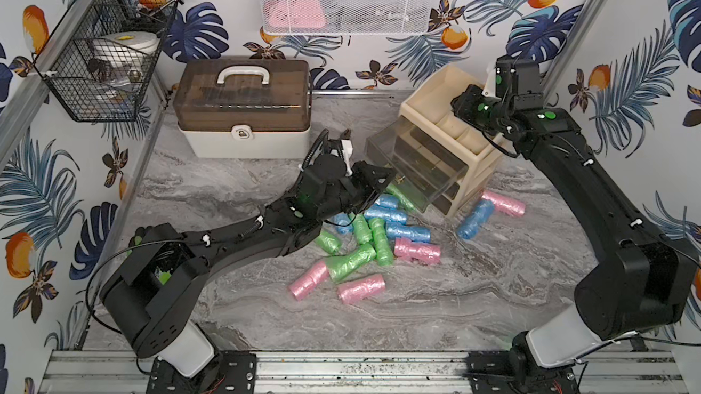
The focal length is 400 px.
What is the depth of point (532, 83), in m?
0.625
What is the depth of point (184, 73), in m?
0.993
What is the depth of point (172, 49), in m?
1.165
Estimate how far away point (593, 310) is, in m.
0.479
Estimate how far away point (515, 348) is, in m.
0.684
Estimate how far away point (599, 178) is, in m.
0.511
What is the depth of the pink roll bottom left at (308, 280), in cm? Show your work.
Actual span ≈ 9.8 cm
Edge pixels: (290, 295), (326, 265)
Span in the image = √((326 − 290)² + (295 − 265)²) = 47 px
Distance = focal length × actual span ÷ span in the image = 400 × 9.8 ÷ 47 = 83.4 cm
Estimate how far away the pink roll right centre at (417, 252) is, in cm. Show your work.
Actual span ≈ 10.8 cm
Edge pixels: (393, 248), (441, 255)
Span in the image = √((441 − 393)² + (255 − 248)²) = 49 px
Distance = focal length × actual span ÷ span in the image = 400 × 10.8 ÷ 49 = 88.2 cm
